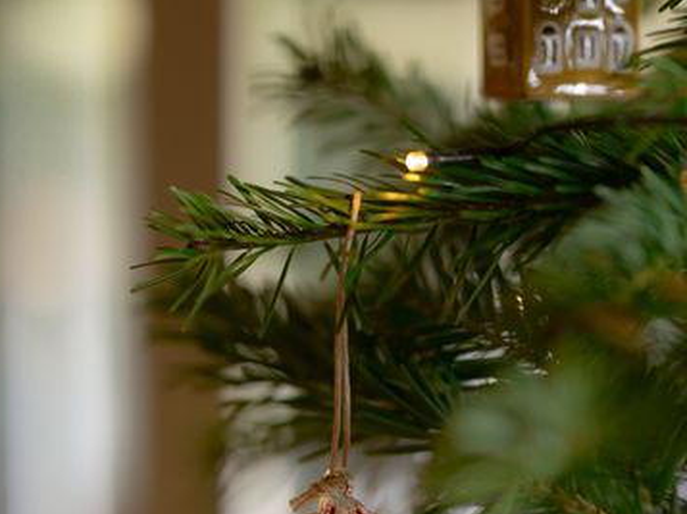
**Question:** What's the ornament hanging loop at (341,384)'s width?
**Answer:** 5 mm wide.

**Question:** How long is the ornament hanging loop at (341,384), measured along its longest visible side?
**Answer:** around 101 mm

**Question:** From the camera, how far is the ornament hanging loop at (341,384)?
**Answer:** Its depth is about 709 mm.

